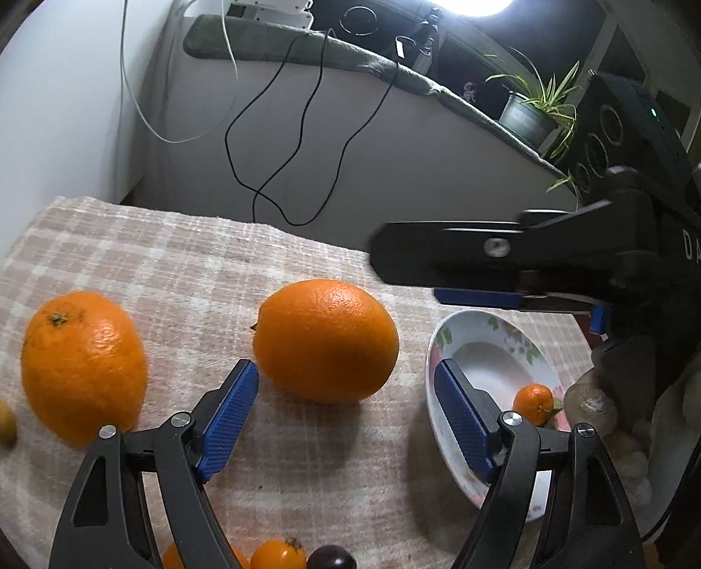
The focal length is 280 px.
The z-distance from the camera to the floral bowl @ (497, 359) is 22.1 centimetres.
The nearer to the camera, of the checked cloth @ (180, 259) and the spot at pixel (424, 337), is the checked cloth @ (180, 259).
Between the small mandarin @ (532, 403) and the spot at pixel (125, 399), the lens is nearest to the spot at pixel (125, 399).
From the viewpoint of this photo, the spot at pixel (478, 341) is 21.7 centimetres away.
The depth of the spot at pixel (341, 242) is 60.9 centimetres.
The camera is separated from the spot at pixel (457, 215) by 59.3 centimetres.
